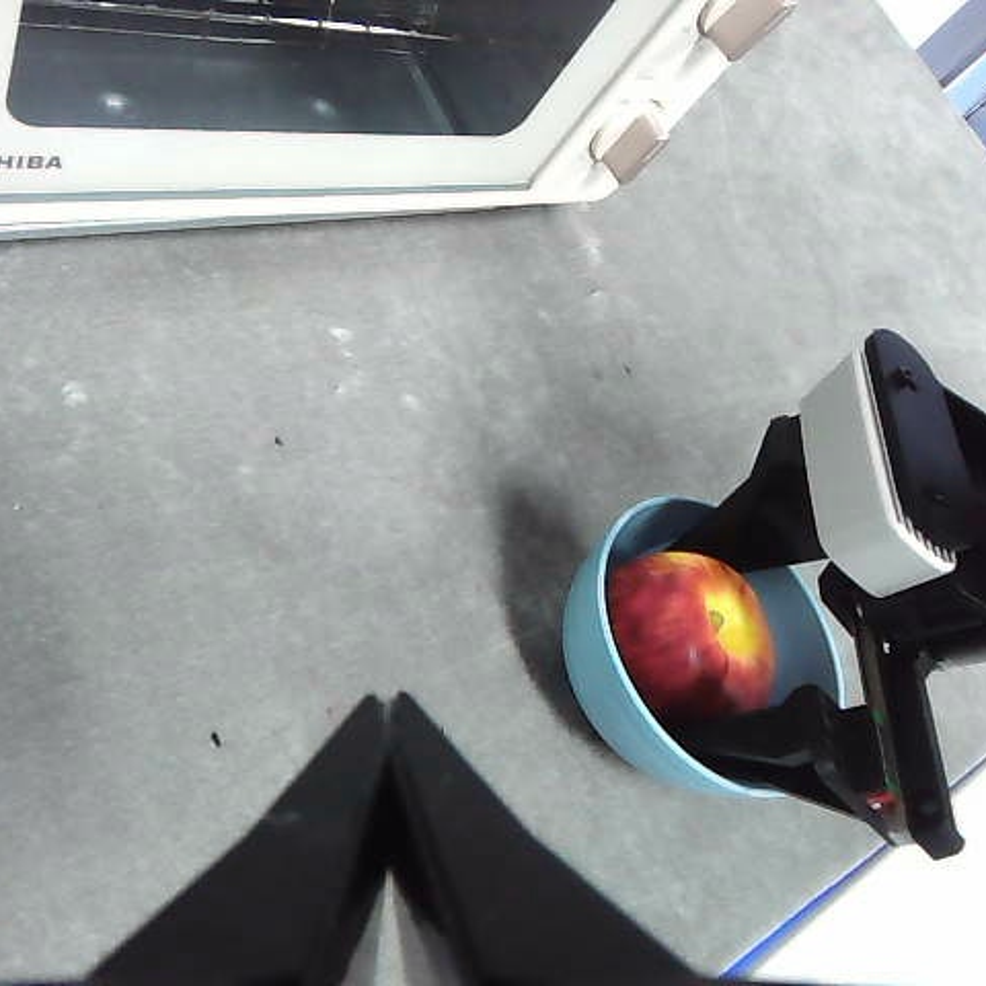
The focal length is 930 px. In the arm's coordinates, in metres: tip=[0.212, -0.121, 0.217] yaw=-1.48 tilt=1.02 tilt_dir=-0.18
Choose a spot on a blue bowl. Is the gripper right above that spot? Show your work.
Blue bowl: at (590, 662)
Where the gripper would land: (120, 953)
Offset right in the image ≈ 0.150 m
Offset up in the image ≈ 0.101 m
Image right, in the arm's axes = (cos(yaw), sin(yaw)) = (cos(-1.48), sin(-1.48)) = (0.091, -0.996)
Image up, in the arm's axes = (-sin(yaw), cos(yaw)) = (0.996, 0.091)
Move = offset right · image right + offset up · image up = 0.150 · (0.091, -0.996) + 0.101 · (0.996, 0.091) = (0.114, -0.140) m
New position = tip + move = (0.212, -0.121) + (0.114, -0.140) = (0.326, -0.261) m
Length of the move = √(0.114² + (-0.140)²) = 0.181 m
Lined up (within 0.02 m)? 0.181 ≥ 0.02, so no
